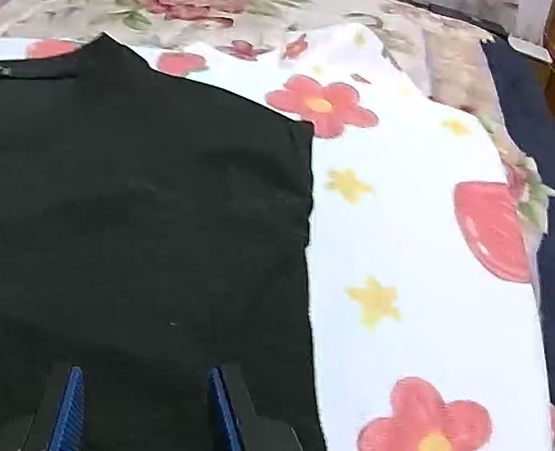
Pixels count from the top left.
(1) Give me the depth of the flowered white sheet at x=422, y=281. Answer in cm. No need to be exact. Just the number.
Solution: 19
(2) How far into the scene is the spot at x=184, y=149, counting from the camera, in cm? No need to be exact. Just the number.
Solution: 22
(3) Range to the spot at x=268, y=448, in cm? No need to be exact. Just the number.
Solution: 9
(4) Depth of the spot at x=183, y=357 from the viewer, in cm? No need to be exact. Just the number.
Solution: 15
(5) Could you estimate how far the spot at x=131, y=111 is from the camera, in cm? No need to be exact. Just the number.
Solution: 24
